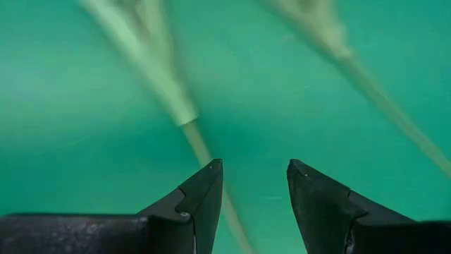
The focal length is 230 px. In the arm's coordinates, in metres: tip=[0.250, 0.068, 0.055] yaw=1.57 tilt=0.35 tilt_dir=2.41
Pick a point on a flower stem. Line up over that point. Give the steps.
Flower stem: pixel (199, 144)
Spot straight below the gripper: (219, 145)
Offset right in the picture: about -0.015 m
Offset up in the picture: about 0.001 m
Picture right, in the arm's axes = (cos(yaw), sin(yaw)) = (cos(1.57), sin(1.57)) = (0.001, 1.000)
Picture up, in the arm's axes = (-sin(yaw), cos(yaw)) = (-1.000, 0.001)
Move = offset right * picture right + offset up * picture up = -0.015 * (0.001, 1.000) + 0.001 * (-1.000, 0.001) = (-0.001, -0.015) m
Target = tip + move = (0.250, 0.068) + (-0.001, -0.015) = (0.249, 0.053) m
Length of the move = sqrt((-0.001)^2 + (-0.015)^2) = 0.015 m
Lined up already (within 0.02 m)? 0.015 < 0.02, so yes
